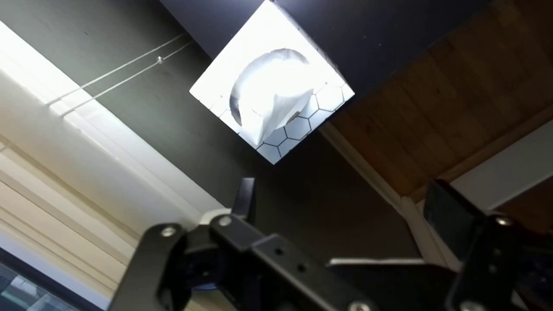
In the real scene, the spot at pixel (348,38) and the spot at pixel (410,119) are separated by 835 mm, point to point.
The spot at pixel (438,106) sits 1113 mm from the camera.
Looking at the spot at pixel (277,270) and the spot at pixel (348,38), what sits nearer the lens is the spot at pixel (277,270).
